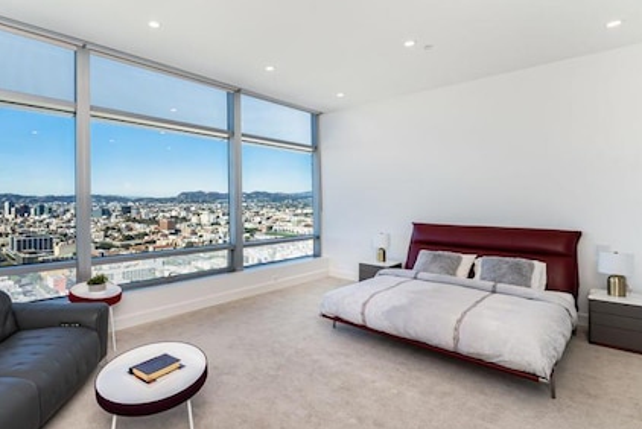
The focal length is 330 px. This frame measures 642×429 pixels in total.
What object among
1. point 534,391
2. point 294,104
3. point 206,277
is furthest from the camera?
point 294,104

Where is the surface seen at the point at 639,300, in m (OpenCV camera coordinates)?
(3.00, 0.83, 3.98)

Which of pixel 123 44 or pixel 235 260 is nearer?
pixel 123 44

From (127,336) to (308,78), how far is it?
4.00 metres

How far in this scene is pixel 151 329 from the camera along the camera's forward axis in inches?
138

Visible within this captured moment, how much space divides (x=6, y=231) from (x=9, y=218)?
14 centimetres

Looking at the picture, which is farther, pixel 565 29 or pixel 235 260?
pixel 235 260

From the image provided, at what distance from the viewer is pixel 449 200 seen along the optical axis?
17.9ft

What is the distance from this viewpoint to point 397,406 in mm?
2565

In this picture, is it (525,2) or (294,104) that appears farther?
(294,104)

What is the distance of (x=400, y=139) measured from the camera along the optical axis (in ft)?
19.1

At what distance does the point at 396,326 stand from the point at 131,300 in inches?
114

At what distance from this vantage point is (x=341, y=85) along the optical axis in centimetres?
510

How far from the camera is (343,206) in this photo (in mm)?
6453

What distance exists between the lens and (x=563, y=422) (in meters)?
2.58

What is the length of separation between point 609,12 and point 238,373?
15.0ft

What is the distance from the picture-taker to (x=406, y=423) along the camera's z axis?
7.83 feet

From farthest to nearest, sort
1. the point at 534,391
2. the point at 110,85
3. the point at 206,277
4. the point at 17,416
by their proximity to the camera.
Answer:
the point at 206,277 → the point at 110,85 → the point at 534,391 → the point at 17,416

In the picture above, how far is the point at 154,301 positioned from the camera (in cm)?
377

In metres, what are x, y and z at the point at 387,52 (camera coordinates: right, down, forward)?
(0.69, -1.87, 4.05)

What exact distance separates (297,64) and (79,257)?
347 centimetres

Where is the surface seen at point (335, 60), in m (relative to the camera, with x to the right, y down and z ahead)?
(0.11, -1.88, 4.15)

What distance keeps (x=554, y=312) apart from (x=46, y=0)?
5.12m
